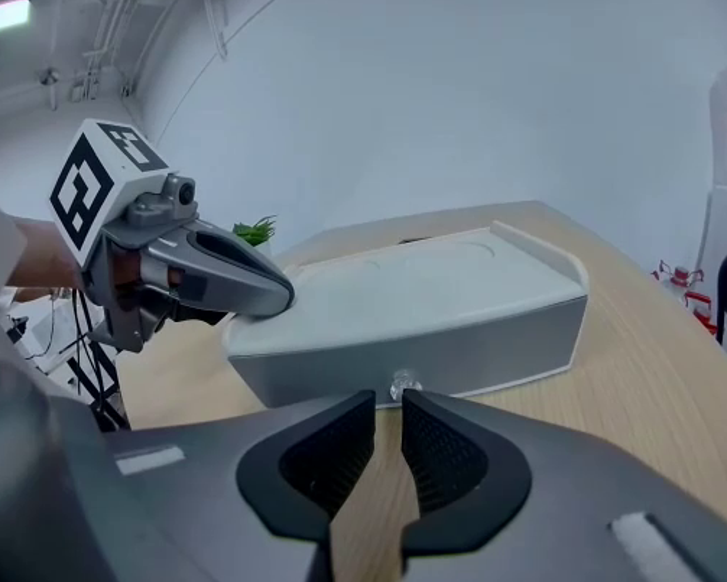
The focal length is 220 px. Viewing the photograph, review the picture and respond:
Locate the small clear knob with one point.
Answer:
(401, 387)

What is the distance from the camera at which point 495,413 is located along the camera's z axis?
71 mm

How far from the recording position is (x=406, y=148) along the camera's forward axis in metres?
0.74

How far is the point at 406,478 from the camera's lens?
0.10m

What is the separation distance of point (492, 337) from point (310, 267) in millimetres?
199

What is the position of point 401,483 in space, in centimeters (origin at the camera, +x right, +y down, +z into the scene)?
(1.9, 10.9, 9.9)

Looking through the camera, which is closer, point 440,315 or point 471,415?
point 471,415

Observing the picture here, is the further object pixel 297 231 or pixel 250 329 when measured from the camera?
pixel 297 231

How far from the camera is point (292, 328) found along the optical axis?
145 millimetres

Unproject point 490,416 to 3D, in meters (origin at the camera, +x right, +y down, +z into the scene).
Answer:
(0.048, 0.050, 0.070)

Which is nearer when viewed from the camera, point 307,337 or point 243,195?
point 307,337

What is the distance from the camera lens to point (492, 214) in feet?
1.84

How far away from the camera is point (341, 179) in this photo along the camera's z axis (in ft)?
3.01

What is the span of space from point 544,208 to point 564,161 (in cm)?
25.6

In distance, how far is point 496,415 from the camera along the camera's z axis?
2.76 inches

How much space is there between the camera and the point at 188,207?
158 millimetres

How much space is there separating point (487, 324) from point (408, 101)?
906 millimetres

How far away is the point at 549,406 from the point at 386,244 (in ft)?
1.58
